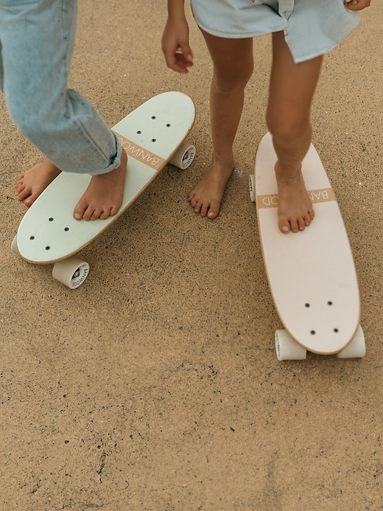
| the skateboard @ (307, 266) width across | 0.17 m. |
| the white wheel @ (71, 271) camera distance | 1.62 m. |
| the skateboard @ (307, 266) distance from viewpoint | 1.56 m. |
